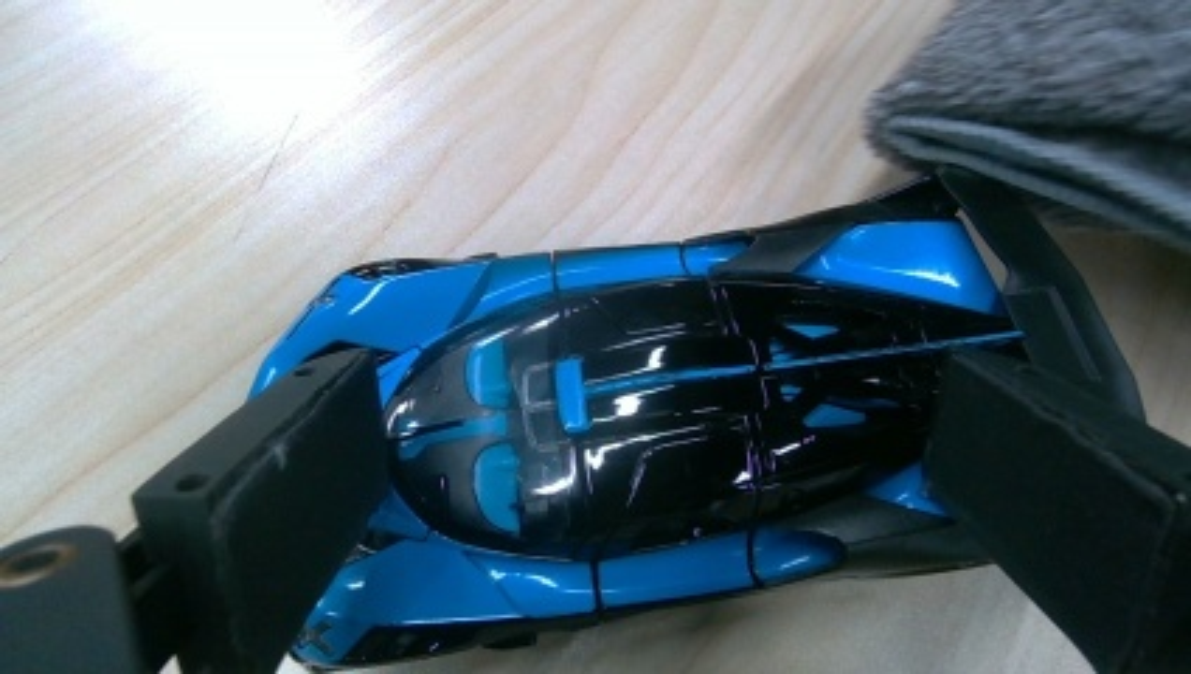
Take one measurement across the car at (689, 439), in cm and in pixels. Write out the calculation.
Physical span ≈ 6.2 cm
Edges: (660, 244), (714, 597)
Apparent span = √((714 - 660)² + (597 - 244)²) = 357 px
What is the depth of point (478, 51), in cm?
16.7
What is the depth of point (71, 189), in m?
0.146
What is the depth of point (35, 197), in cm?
14.5
